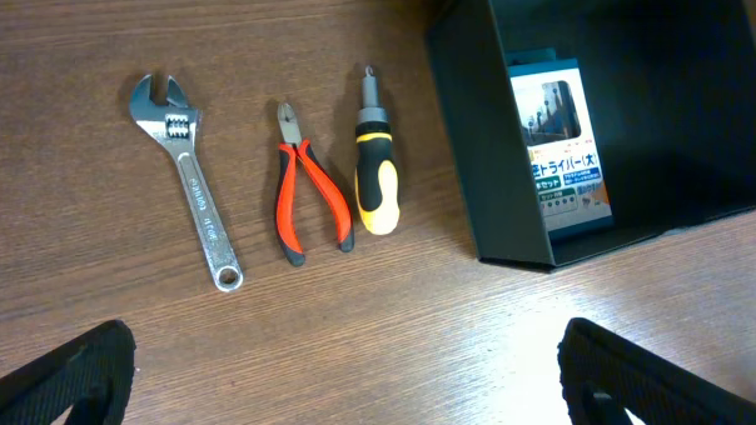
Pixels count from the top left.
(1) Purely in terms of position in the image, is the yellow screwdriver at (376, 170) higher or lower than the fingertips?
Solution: Higher.
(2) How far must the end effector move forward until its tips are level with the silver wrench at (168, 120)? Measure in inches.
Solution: Around 7.2 inches.
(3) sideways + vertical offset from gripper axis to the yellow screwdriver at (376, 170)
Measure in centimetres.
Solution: Right by 1.3 centimetres / down by 2.8 centimetres.
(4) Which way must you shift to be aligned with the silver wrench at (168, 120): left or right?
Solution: Left.
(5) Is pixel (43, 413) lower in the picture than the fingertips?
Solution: Yes.
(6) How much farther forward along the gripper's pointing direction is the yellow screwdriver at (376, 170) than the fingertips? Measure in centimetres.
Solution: Around 17.9 centimetres.
